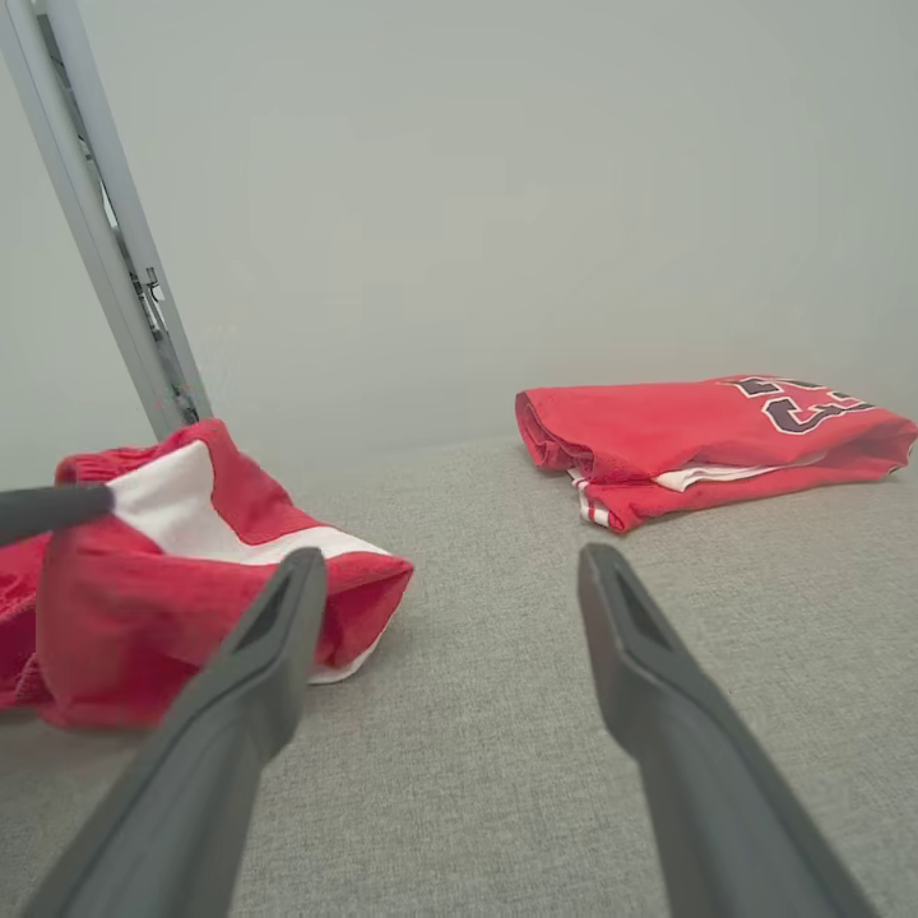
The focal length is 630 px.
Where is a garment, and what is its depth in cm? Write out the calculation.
Position in the image: (667, 448)
Edge pixels: (534, 463), (914, 438)
Size in the image = √((914 - 534)² + (463 - 438)²) = 381 px
Real size ≈ 22.1 cm
Depth = focal length · real size / size in the image = 630 · 22.1 / 381 = 36.5 cm
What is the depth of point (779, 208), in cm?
67.9
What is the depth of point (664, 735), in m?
0.071
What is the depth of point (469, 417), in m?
0.770
